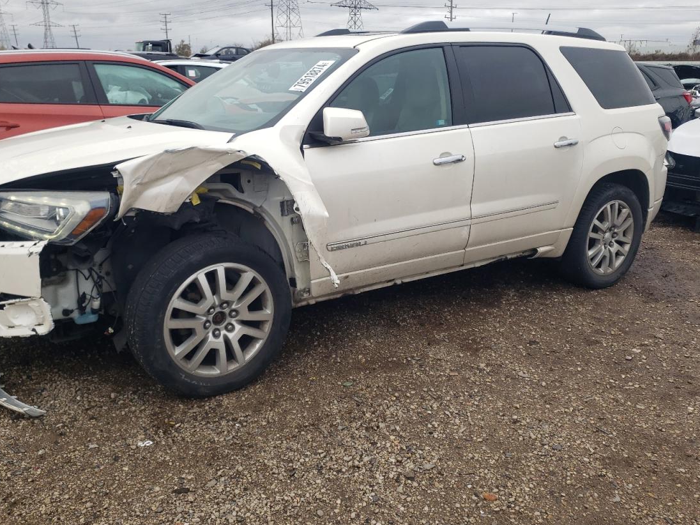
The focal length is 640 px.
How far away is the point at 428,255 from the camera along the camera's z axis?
3.93 meters

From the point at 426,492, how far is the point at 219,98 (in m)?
2.62

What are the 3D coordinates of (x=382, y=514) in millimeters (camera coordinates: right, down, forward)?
(126, 989, 2516)

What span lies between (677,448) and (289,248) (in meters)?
2.12

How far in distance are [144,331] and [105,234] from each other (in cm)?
51

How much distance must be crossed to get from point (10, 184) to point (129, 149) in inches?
22.2

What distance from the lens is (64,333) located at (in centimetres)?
316

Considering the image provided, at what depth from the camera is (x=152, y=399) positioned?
329cm

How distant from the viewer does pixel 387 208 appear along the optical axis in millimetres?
3615

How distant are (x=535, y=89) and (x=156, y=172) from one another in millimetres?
2691

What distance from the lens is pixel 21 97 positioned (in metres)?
5.83

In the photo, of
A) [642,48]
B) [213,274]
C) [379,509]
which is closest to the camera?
[379,509]

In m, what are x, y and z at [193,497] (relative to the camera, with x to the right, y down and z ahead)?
(-0.64, 0.96, 2.58)

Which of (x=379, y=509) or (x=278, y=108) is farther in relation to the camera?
(x=278, y=108)

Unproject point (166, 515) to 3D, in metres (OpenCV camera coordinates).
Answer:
(-0.72, 0.99, 2.48)

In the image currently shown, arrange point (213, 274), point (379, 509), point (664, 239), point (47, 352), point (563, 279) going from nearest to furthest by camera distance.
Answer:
point (379, 509) < point (213, 274) < point (47, 352) < point (563, 279) < point (664, 239)

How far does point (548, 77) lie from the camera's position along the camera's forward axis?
441 centimetres

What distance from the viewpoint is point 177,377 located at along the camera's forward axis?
10.2ft

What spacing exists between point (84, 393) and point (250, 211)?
1300mm

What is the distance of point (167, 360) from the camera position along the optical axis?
10.1ft

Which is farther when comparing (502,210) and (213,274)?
(502,210)

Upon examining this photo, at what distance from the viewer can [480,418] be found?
320 cm

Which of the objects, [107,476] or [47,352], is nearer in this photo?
[107,476]
